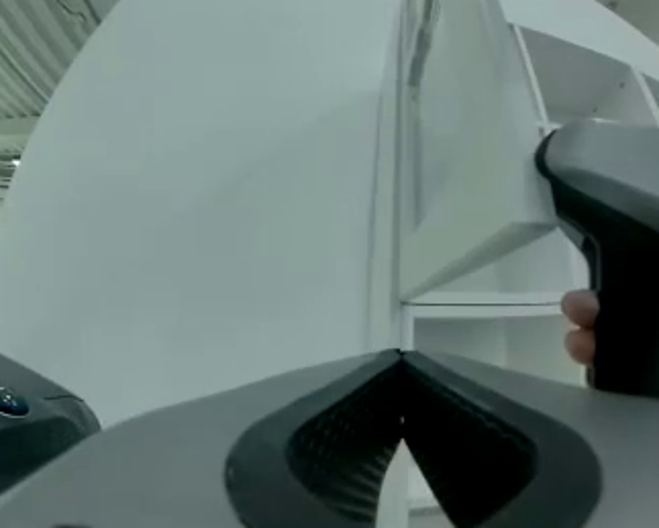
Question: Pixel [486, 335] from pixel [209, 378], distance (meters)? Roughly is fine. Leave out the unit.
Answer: 0.57

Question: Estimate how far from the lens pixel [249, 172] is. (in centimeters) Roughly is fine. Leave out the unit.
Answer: 70

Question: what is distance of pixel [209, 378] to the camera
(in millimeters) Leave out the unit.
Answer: 632

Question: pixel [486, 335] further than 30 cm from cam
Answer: Yes

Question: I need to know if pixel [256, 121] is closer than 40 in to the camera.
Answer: Yes

